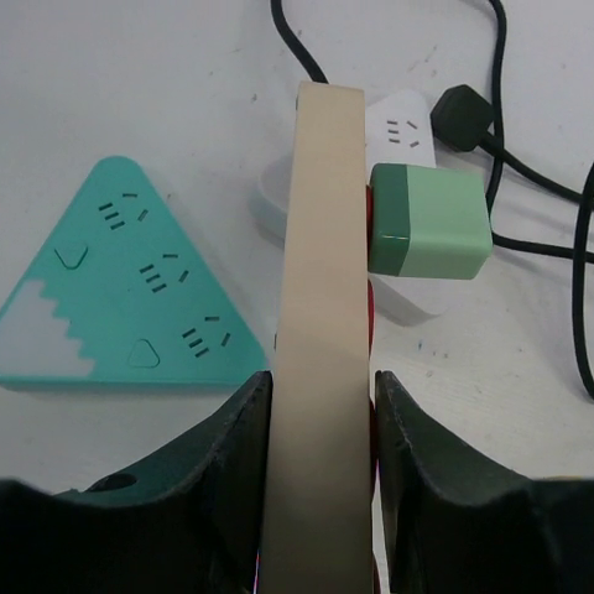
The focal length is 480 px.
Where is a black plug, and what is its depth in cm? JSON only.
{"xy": [462, 114], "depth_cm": 31.2}
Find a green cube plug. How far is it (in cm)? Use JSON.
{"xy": [430, 223], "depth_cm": 17.8}
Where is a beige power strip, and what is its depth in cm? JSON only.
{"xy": [324, 248], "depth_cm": 15.9}
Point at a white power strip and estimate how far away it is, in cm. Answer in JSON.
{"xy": [401, 124], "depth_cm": 30.3}
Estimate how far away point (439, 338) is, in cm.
31.2
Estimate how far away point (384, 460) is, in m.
0.12
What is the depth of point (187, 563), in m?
0.06
